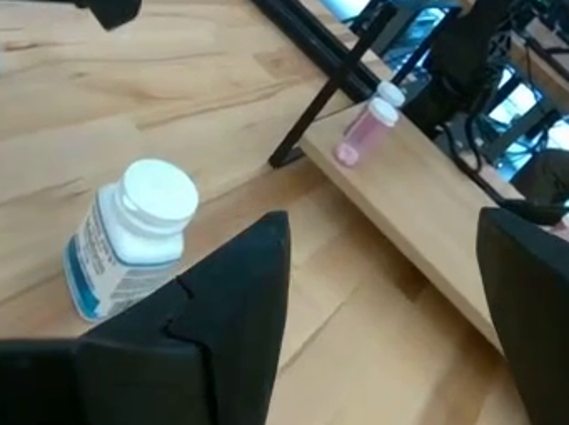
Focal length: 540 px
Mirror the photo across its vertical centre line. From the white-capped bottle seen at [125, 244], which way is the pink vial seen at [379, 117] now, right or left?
left
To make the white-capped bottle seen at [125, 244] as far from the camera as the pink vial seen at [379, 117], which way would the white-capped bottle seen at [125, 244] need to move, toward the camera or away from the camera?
away from the camera
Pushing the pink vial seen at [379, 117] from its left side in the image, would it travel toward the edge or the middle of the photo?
the edge
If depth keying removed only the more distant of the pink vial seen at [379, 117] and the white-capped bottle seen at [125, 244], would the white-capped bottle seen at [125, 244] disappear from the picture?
no
